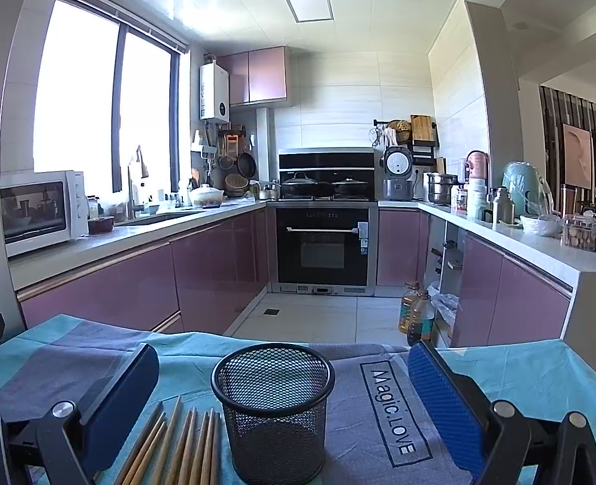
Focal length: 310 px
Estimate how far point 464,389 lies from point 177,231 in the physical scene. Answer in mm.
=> 1279 mm.
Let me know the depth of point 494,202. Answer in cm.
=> 118 cm.
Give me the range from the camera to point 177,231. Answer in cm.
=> 122 cm.
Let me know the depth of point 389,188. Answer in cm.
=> 245 cm.
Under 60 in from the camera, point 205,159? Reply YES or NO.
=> NO.
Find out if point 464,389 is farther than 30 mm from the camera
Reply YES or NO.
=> YES.
